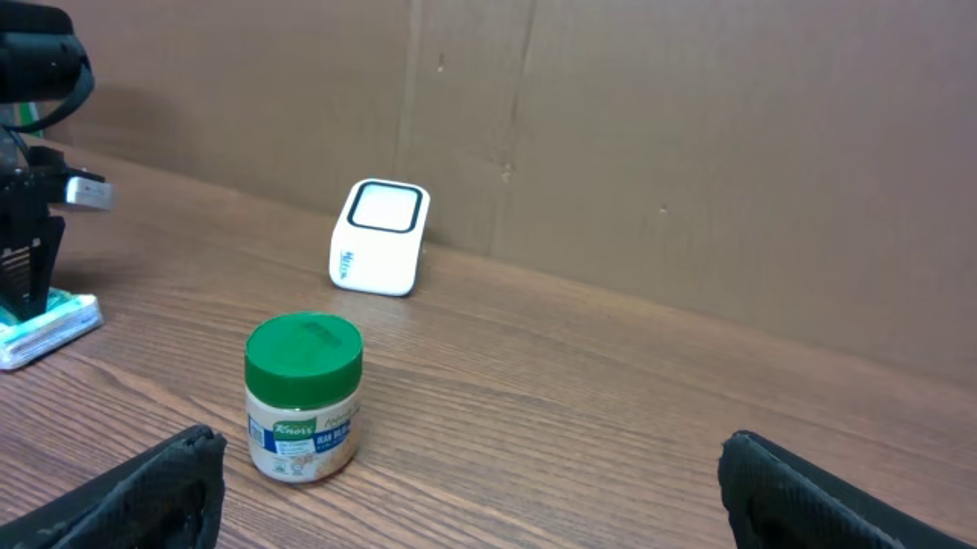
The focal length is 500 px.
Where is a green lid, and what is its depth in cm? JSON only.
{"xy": [303, 357], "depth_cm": 26.9}
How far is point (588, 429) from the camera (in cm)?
38.5
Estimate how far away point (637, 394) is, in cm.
43.5
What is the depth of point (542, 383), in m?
0.430
